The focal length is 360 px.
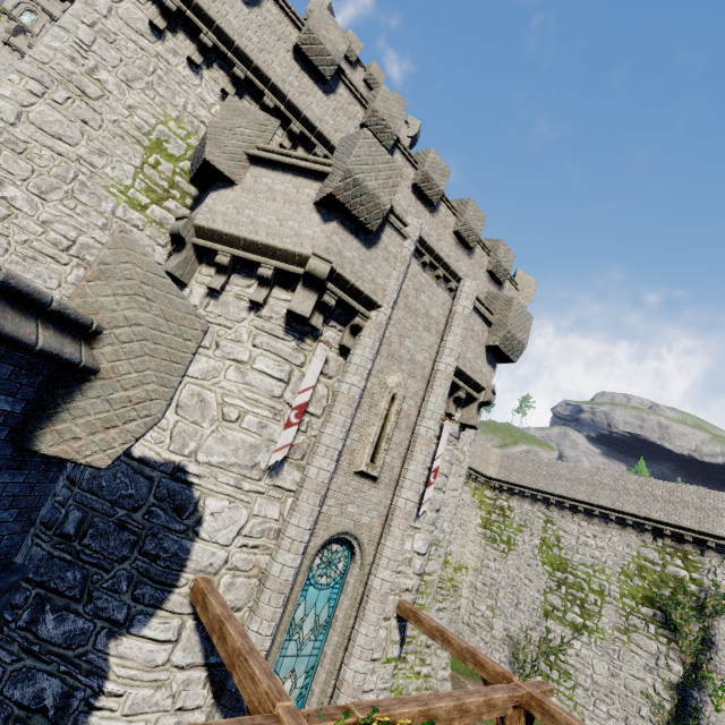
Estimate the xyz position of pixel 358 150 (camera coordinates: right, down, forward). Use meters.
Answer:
(-0.09, -4.61, 7.88)

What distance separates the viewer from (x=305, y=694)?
27.0ft

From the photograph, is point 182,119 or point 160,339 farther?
point 182,119

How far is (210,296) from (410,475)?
6665 millimetres

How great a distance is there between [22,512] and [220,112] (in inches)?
341

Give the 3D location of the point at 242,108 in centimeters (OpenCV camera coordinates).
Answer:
(-285, -607, 866)

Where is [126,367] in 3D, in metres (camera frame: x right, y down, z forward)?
(-2.41, 0.05, 3.70)

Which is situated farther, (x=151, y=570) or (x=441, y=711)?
(x=151, y=570)

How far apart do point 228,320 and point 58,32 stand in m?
7.66

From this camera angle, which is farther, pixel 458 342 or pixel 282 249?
pixel 458 342

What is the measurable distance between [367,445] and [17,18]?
83873 mm

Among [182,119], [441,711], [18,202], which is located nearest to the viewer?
[441,711]

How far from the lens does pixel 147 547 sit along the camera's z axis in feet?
21.6

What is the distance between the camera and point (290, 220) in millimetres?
8180

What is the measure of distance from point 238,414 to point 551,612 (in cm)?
2876

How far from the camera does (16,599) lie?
6.43 m

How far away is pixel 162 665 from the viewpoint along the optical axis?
20.6ft

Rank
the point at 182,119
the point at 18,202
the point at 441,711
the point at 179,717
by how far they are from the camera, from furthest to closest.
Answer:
the point at 182,119 > the point at 18,202 > the point at 179,717 > the point at 441,711

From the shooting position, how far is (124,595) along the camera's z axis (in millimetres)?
6367

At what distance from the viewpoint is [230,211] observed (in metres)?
8.34

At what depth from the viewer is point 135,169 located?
29.6ft

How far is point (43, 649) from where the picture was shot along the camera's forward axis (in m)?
6.16

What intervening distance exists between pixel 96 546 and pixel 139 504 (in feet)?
3.22
